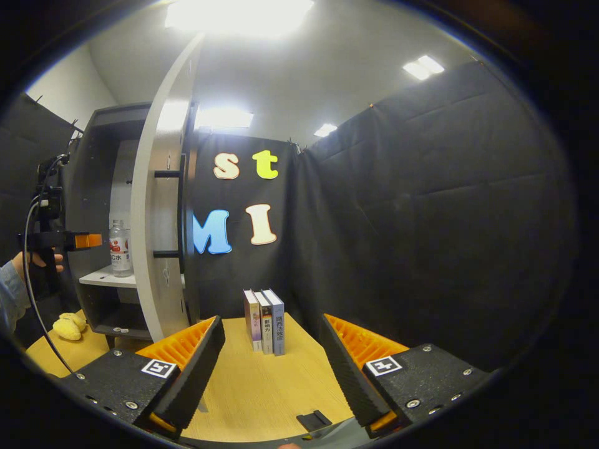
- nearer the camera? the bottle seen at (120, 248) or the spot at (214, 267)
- The bottle seen at (120, 248).
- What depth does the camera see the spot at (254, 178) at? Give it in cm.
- Around 126.0 centimetres.
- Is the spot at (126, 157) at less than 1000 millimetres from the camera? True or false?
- True.
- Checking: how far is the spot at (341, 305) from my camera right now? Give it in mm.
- Around 962 millimetres.
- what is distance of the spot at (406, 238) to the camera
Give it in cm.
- Around 71.3 centimetres.
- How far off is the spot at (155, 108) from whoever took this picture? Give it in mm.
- Around 139 millimetres.
